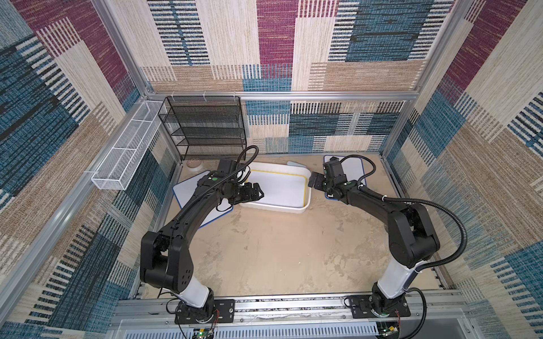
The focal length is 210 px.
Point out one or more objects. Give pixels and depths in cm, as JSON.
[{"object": "tape roll", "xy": [194, 165], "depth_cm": 118.5}, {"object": "aluminium front rail", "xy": [322, 309], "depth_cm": 76.6}]
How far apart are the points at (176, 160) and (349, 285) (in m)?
1.082
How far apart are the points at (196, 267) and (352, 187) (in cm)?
66.0
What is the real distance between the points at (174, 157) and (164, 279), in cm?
90.7
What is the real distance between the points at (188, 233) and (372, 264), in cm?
72.9
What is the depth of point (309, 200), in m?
0.958
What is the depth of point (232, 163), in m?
0.703
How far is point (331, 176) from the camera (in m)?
0.767
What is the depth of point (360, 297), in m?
0.770
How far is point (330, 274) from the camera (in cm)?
83.0
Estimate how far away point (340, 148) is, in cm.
126.0
